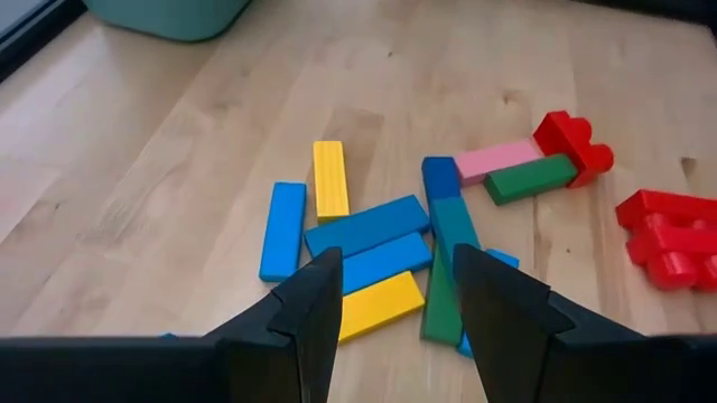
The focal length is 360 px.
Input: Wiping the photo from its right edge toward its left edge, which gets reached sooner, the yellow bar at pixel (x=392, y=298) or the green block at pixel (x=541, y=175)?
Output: The green block
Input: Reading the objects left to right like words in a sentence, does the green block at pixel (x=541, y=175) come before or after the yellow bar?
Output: After
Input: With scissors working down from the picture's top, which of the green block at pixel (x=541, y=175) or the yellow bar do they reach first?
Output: The green block
